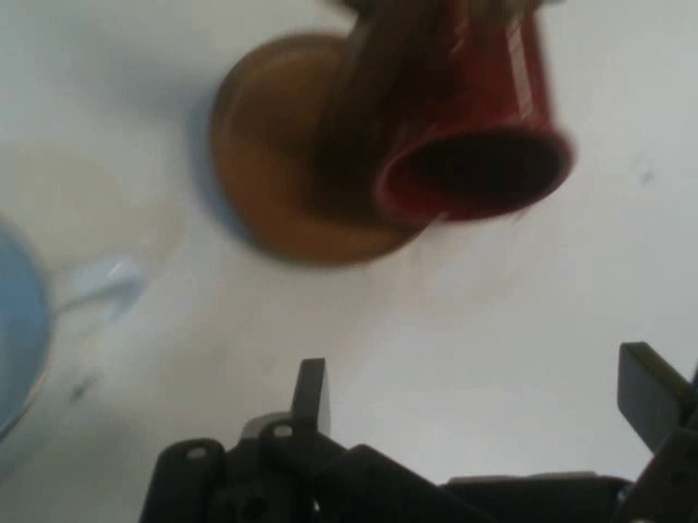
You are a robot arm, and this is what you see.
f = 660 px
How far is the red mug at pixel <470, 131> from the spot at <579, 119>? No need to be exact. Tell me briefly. approx 0.21 m
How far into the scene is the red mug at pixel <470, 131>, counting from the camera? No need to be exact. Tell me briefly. Close to 0.29 m.
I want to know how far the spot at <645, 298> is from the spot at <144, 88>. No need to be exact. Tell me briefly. The distance is about 0.34 m.
